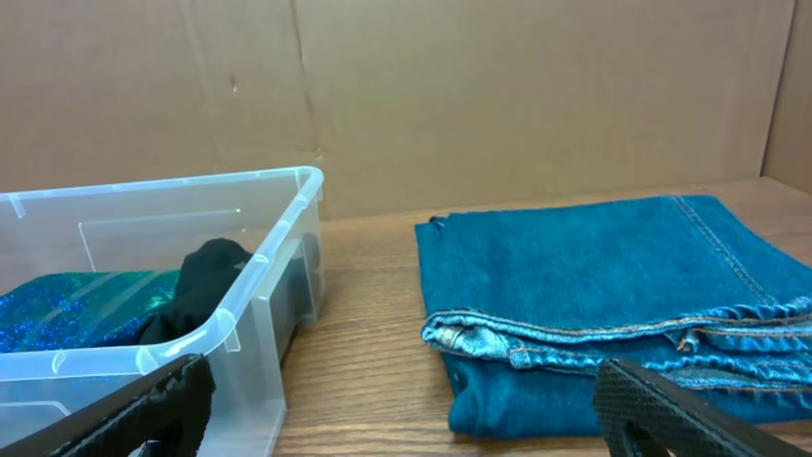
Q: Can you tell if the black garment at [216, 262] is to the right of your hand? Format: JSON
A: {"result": false}
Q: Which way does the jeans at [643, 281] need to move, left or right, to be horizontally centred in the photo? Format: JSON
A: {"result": "left"}
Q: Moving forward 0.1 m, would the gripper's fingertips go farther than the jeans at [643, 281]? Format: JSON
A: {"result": false}
